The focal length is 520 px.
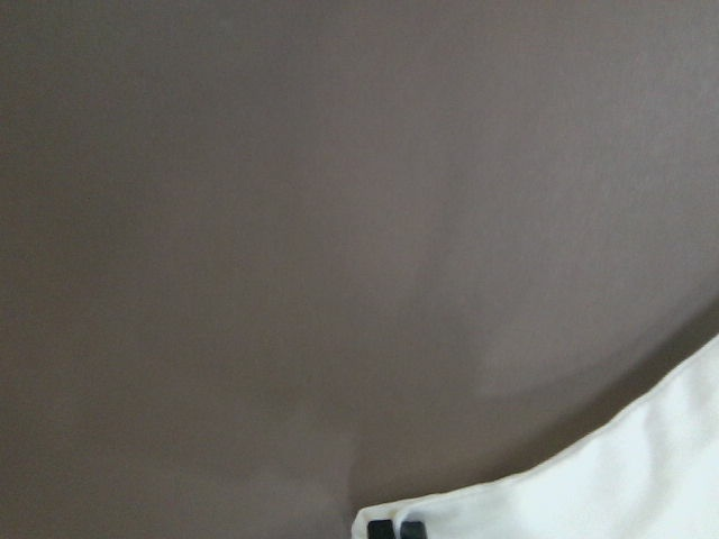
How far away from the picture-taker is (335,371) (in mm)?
178

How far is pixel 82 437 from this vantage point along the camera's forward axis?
167 mm

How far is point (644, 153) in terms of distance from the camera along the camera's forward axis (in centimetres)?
19.6

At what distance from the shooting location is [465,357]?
184 millimetres

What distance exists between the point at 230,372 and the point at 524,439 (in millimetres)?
104

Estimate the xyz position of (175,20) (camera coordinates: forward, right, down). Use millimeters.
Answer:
(181, -64, -87)

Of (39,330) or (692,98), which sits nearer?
(39,330)

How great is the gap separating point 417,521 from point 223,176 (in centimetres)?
13.4

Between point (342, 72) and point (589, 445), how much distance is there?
15.8 cm

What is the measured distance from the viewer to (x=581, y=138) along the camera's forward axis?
194 mm

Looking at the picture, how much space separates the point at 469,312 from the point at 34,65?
0.171 m

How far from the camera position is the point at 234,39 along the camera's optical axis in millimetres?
183

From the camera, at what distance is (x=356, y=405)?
0.178m

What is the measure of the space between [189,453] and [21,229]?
91 millimetres

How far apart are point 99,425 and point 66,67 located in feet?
0.392

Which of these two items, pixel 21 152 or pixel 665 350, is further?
pixel 665 350

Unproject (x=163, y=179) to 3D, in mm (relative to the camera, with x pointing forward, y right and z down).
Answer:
(177, -66, -32)

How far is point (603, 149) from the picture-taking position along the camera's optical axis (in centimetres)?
19.4

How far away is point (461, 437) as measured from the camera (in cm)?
18.1

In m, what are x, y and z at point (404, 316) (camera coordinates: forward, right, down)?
(0.183, 0.016, 0.015)
